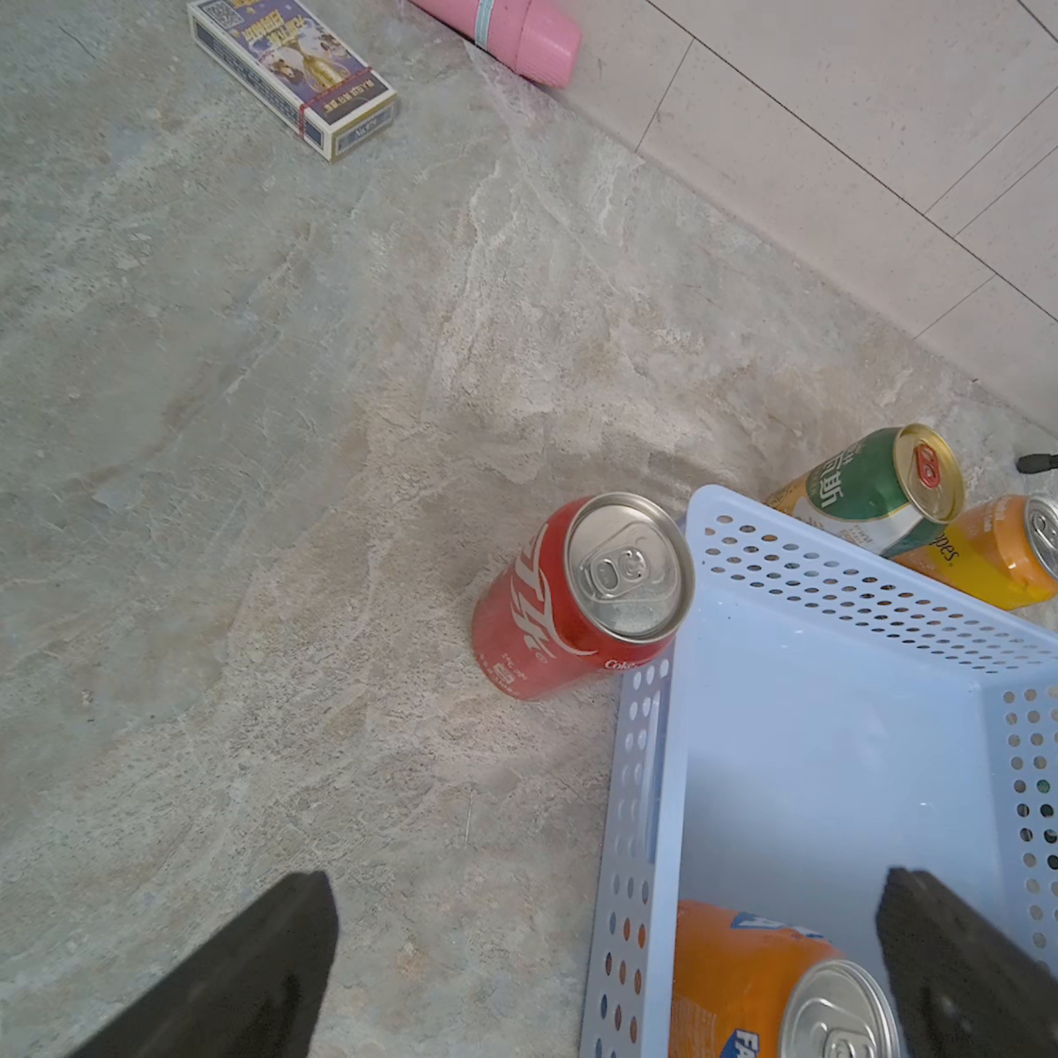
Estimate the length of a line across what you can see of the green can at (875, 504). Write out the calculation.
Actual size ~ 6.0 cm
Opposite edges: (843, 451), (904, 551)
Apparent size = sqrt((904 - 843)**2 + (551 - 451)**2) = 117 px
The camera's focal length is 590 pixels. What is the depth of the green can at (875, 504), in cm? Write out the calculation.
Depth = focal length * actual size / apparent size = 590 * 6.0 / 117 = 30.3 cm
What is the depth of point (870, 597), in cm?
35.1
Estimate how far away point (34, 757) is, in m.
0.209
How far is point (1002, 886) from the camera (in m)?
0.398
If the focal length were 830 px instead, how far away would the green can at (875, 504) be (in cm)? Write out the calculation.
Depth = focal length * actual size / apparent size = 830 * 6.0 / 117 = 42.6 cm
